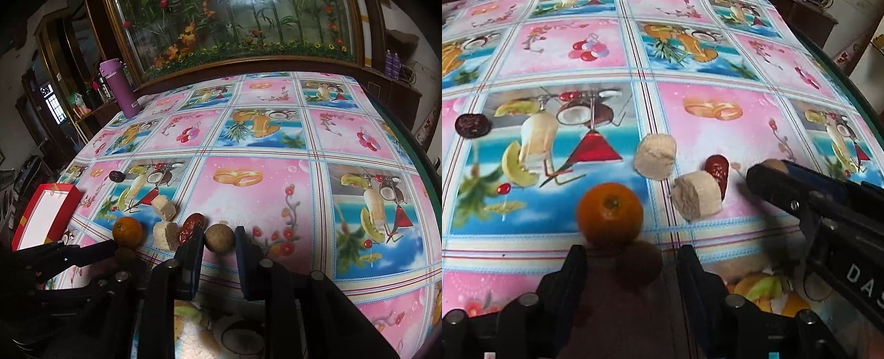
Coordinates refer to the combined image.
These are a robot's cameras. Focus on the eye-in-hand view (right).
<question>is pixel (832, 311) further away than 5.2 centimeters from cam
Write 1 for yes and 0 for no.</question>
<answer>1</answer>
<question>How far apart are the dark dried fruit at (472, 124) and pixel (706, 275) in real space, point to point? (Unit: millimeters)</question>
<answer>171 millimeters or so.</answer>
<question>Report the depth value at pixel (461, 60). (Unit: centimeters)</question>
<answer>Looks like 19.6 centimeters.</answer>
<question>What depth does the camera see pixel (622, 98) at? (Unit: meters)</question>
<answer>Depth: 0.190 meters.</answer>
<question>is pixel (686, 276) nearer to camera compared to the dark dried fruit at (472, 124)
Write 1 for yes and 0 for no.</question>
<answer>1</answer>
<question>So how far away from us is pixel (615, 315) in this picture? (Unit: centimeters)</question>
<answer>Somewhere near 10.8 centimeters.</answer>
